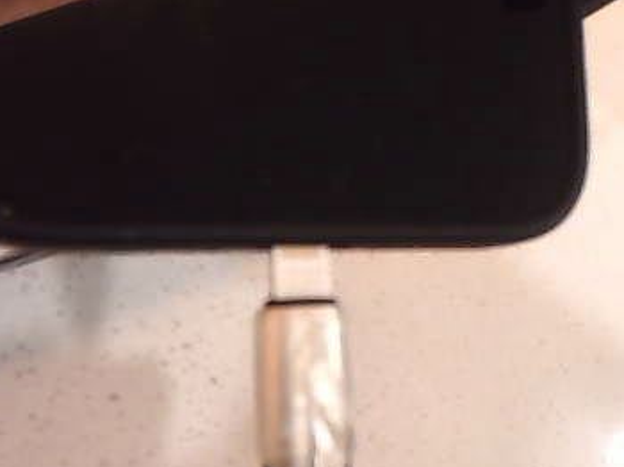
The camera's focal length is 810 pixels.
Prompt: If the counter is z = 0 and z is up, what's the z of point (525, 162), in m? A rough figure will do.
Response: 0.11 metres

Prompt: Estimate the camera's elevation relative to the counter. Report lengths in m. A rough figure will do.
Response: 0.17 metres

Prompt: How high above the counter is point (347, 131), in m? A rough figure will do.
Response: 0.11 metres

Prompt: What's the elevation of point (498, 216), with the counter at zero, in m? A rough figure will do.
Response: 0.11 metres

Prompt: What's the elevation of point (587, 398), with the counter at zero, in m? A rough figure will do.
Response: 0.00 metres

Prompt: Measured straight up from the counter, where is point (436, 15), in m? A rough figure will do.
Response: 0.12 metres

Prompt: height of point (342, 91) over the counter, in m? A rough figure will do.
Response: 0.11 metres

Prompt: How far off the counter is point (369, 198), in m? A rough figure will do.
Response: 0.11 metres

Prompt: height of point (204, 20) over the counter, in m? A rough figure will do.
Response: 0.11 metres

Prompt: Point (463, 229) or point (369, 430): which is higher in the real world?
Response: point (463, 229)

